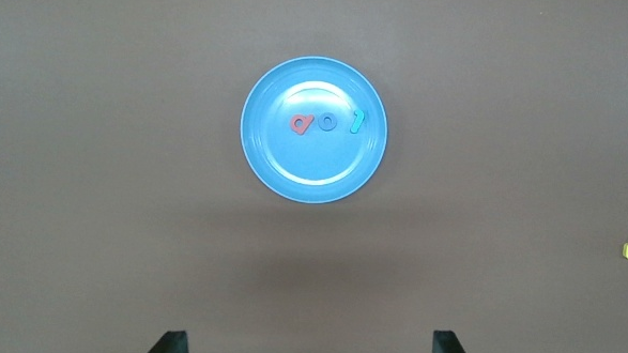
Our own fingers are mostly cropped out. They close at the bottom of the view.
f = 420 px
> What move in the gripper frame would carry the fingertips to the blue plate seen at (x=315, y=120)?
left: 0.023 m; up: 0.113 m; forward: 0.424 m
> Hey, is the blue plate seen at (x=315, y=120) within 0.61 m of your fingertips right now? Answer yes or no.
yes
